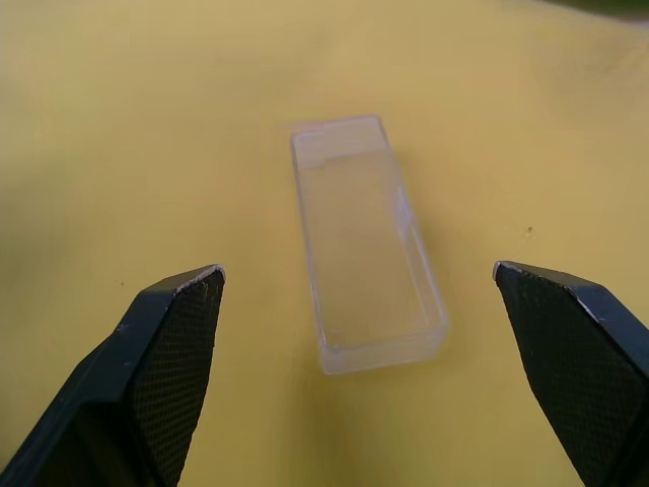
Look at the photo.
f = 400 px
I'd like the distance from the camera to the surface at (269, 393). 11.3 cm
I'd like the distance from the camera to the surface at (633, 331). 6.4 cm
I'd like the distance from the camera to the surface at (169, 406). 6.8 cm
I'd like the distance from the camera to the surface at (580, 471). 6.9 cm
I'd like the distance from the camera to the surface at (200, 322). 8.5 cm
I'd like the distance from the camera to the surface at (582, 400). 6.8 cm
